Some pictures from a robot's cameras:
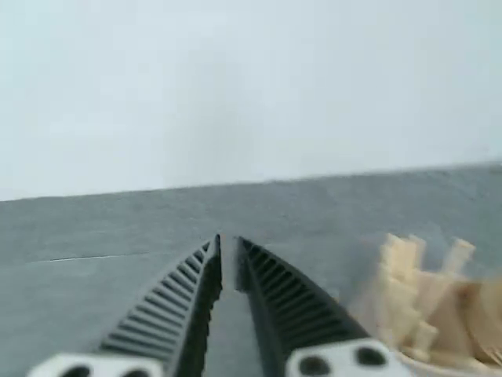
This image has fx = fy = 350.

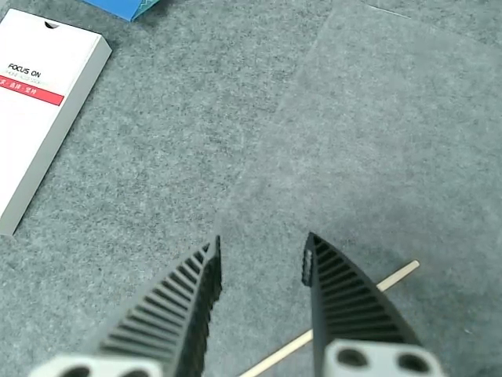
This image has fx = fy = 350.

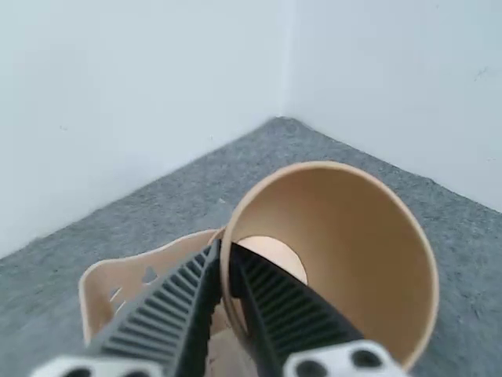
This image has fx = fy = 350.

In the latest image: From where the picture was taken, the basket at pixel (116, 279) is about 23.0 centimetres away.
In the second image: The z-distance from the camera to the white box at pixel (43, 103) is 29.5 centimetres.
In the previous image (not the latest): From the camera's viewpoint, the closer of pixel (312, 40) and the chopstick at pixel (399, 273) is the chopstick at pixel (399, 273).
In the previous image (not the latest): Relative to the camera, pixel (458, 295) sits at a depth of 25.3 centimetres.
